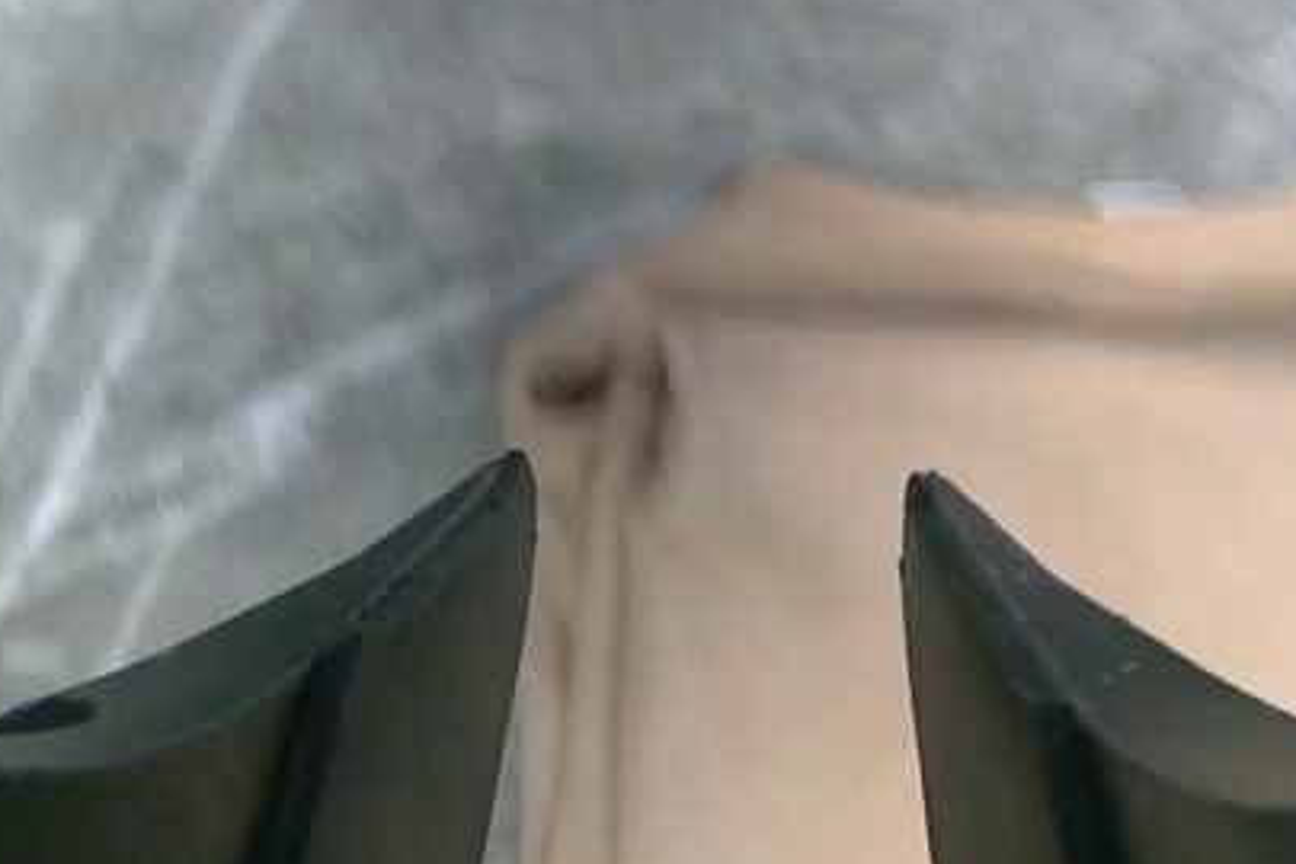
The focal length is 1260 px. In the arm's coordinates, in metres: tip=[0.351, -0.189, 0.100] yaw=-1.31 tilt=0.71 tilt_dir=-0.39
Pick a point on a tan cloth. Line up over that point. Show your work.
Tan cloth: pixel (1224, 411)
Where the gripper would land: (508, 298)
Gap right in the image ≈ 0.146 m
Gap up in the image ≈ -0.035 m
Image right, in the arm's axes = (cos(yaw), sin(yaw)) = (cos(-1.31), sin(-1.31)) = (0.258, -0.966)
Image up, in the arm's axes = (-sin(yaw), cos(yaw)) = (0.966, 0.258)
Move = gap right × image right + gap up × image up = 0.146 × (0.258, -0.966) + (-0.035) × (0.966, 0.258) = (0.004, -0.150) m
Goal = tip + move = (0.351, -0.189) + (0.004, -0.150) = (0.355, -0.339) m
Length of the move = √(0.004² + (-0.150)²) = 0.150 m
Lined up before moving (within 0.02 m)? 0.150 ≥ 0.02, so no
